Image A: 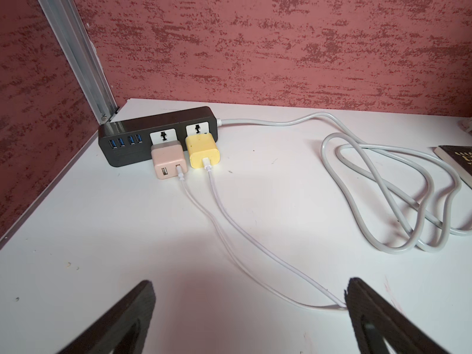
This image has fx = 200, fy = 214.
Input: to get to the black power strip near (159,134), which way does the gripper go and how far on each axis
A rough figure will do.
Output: Left: 13 centimetres; up: 1 centimetre; forward: 21 centimetres.
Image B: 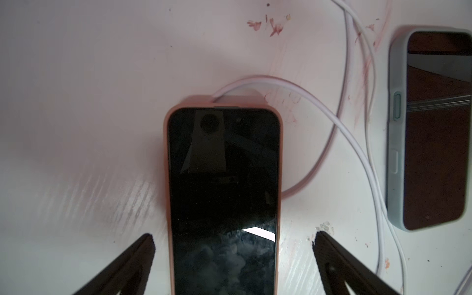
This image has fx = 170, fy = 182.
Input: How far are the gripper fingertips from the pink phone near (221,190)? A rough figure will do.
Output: 3 centimetres.
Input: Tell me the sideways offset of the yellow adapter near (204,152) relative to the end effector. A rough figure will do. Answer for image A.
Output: Left: 7 centimetres.
